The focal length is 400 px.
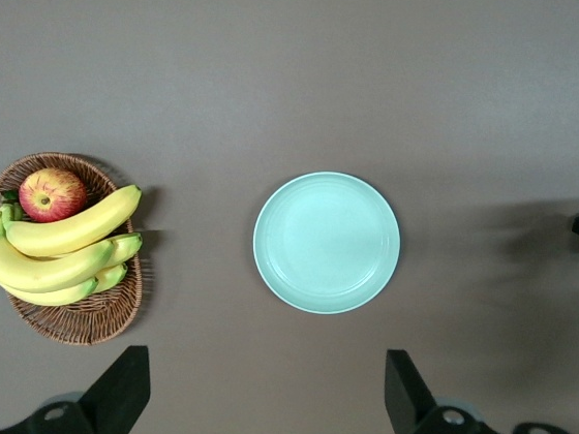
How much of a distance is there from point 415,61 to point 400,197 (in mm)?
179

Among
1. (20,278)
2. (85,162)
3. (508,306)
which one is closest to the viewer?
(20,278)

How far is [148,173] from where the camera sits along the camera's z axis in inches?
22.21

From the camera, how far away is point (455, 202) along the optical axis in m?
0.55

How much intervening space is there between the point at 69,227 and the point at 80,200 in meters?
0.04

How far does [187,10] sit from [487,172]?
45.1cm

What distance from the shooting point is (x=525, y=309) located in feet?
1.87

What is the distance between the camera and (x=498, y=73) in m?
0.51

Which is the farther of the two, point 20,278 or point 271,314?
point 271,314

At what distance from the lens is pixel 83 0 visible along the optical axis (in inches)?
20.67

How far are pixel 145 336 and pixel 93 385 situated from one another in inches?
21.05

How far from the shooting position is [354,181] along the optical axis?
0.53 metres

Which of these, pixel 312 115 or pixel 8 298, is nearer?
pixel 312 115

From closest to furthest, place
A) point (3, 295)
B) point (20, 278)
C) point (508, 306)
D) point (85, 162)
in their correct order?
point (20, 278)
point (85, 162)
point (508, 306)
point (3, 295)

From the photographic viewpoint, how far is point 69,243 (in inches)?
19.65

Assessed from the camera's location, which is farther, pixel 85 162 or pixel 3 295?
pixel 3 295

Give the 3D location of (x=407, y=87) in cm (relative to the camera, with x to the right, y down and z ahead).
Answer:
(15.5, -17.0, 52.4)

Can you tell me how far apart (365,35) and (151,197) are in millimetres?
364

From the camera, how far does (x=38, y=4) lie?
1.734 ft

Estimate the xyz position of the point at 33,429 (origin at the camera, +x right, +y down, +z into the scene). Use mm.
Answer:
(-63, 52, 98)

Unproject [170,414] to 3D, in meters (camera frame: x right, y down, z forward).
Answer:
(-0.190, 0.316, 0.635)

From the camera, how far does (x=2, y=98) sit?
0.55 meters

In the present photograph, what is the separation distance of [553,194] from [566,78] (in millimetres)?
152
